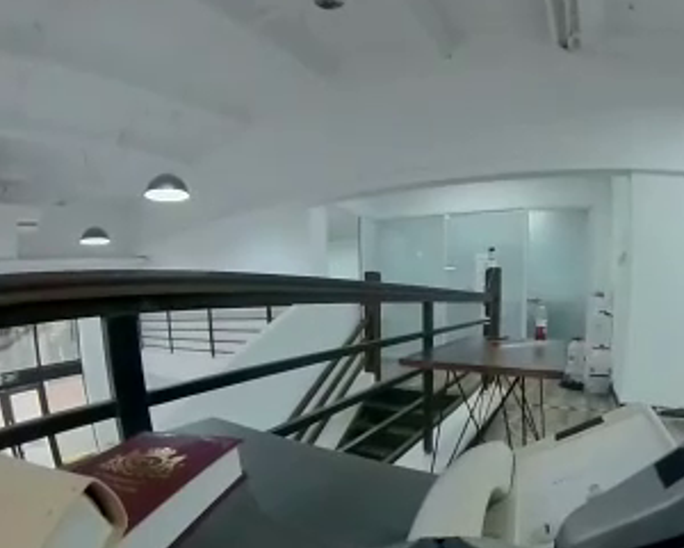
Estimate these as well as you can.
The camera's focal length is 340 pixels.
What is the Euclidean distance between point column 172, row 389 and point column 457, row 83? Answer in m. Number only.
3.78
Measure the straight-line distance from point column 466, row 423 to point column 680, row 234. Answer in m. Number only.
2.53
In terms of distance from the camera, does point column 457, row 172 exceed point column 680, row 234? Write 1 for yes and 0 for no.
1
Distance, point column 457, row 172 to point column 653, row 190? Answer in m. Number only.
1.84
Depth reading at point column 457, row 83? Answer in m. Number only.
3.38
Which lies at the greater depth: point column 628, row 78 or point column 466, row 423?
point column 628, row 78
